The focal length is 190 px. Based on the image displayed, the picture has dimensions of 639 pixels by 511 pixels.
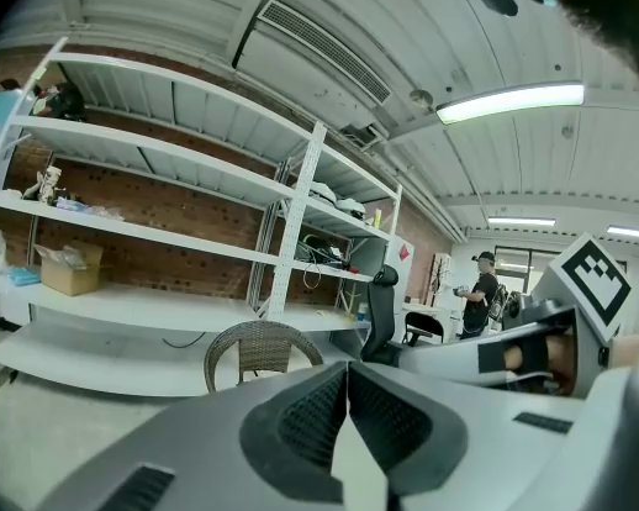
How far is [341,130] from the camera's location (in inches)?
76.58

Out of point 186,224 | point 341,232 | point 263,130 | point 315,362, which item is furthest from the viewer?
point 341,232

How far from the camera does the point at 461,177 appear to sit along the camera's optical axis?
2.374 metres

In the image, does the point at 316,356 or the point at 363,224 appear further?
the point at 363,224

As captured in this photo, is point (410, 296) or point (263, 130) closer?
point (263, 130)

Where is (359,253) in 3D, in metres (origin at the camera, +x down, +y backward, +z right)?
(-0.024, -2.052, 0.446)

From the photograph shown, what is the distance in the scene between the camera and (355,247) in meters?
2.118

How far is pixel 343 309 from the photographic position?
2024mm

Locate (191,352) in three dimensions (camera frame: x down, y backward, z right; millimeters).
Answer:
(718, -1205, -1005)

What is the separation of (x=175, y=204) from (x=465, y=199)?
4.114 metres

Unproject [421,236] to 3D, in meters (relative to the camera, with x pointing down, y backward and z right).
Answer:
(-0.414, -3.408, 2.022)

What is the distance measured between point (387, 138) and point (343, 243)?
138.3 cm

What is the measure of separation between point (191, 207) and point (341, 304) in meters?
1.768

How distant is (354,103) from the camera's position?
1.471 metres

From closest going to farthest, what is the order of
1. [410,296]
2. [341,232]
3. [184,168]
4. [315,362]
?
[315,362]
[184,168]
[341,232]
[410,296]

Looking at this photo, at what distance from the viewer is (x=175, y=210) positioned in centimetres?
129.9

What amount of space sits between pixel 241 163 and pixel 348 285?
1.658m

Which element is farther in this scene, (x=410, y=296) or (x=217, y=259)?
(x=410, y=296)

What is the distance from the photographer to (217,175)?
1.083 meters

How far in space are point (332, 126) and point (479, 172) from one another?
221.4 centimetres

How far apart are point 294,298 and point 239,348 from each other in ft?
3.578

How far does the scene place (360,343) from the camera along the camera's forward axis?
5.713 feet

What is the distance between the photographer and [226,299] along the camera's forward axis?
1460 mm
